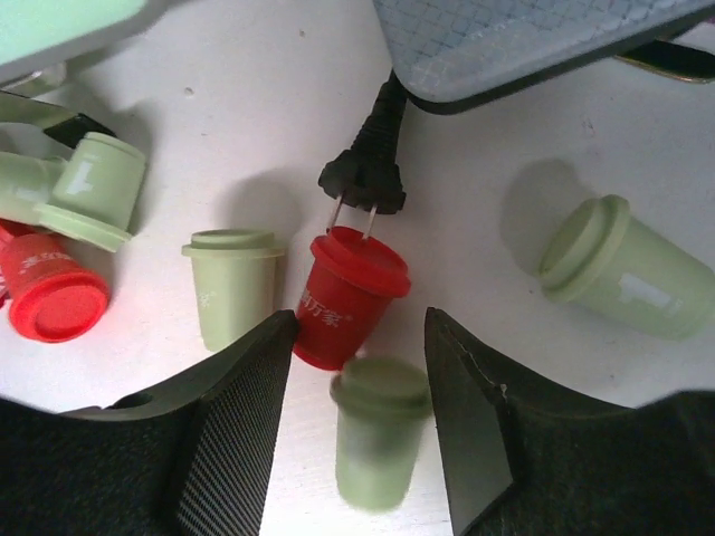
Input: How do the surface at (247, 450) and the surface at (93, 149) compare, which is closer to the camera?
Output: The surface at (247, 450)
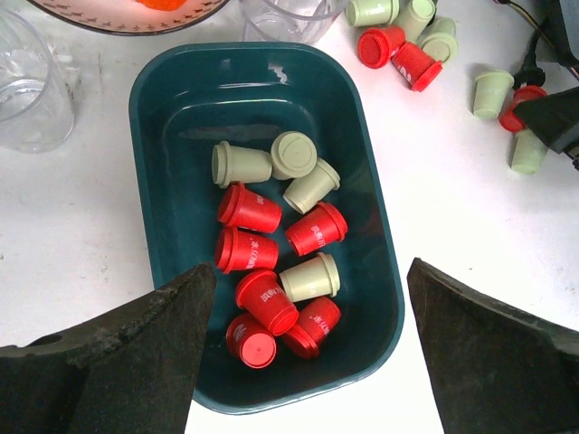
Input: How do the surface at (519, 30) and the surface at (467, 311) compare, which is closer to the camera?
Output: The surface at (467, 311)
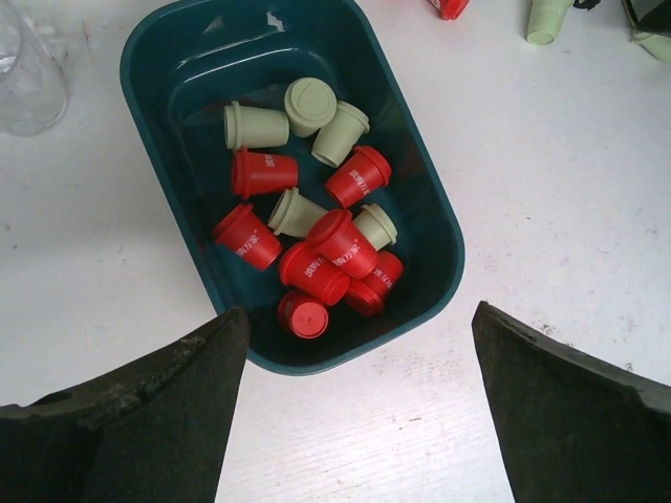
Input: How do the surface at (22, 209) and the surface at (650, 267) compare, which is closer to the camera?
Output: The surface at (22, 209)
